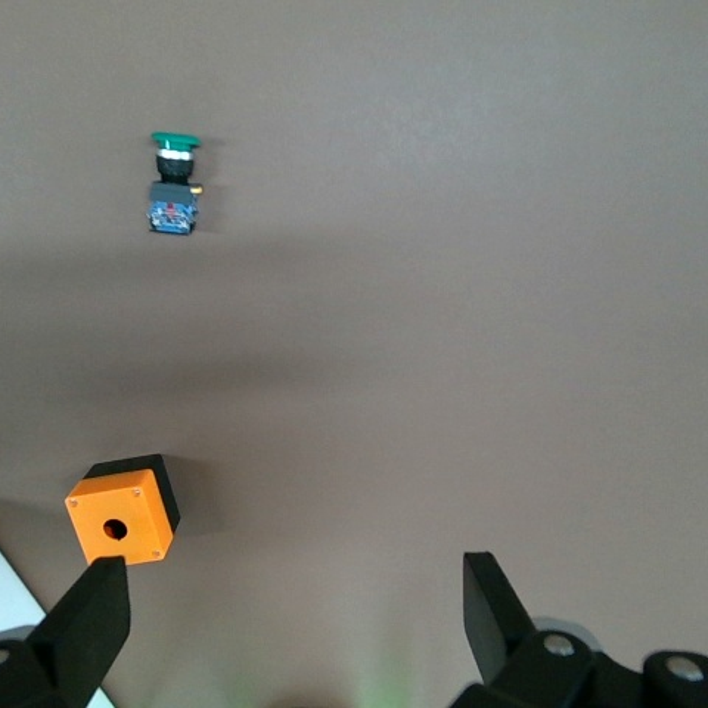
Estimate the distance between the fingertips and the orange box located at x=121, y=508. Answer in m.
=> 0.396
